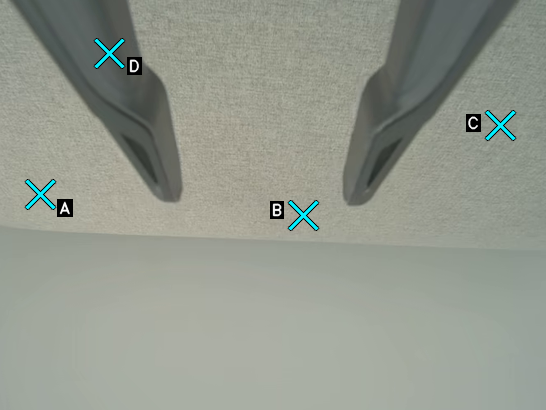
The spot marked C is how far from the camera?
About 0.313 metres

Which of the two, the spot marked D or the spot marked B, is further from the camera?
The spot marked B

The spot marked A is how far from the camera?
About 0.412 metres

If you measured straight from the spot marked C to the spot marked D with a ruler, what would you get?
About 0.320 metres

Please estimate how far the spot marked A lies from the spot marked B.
About 0.271 metres

